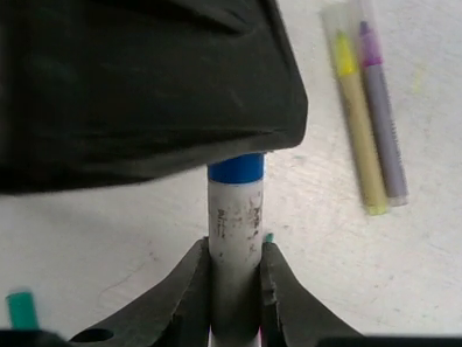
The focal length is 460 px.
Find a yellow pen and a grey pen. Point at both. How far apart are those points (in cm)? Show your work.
Yellow pen: pixel (345, 61), depth: about 25.3 cm
Grey pen: pixel (379, 105), depth: about 25.5 cm
Difference in the image plane: about 3.1 cm
Depth difference = 25.5 - 25.3 = 0.2 cm
Straight-line distance = sqrt(difference in the image plane^2 + depth difference^2) = sqrt(3.1^2 + 0.2^2) = 3.1 cm
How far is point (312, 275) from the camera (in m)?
0.263
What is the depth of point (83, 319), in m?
0.244
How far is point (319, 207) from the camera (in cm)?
26.2
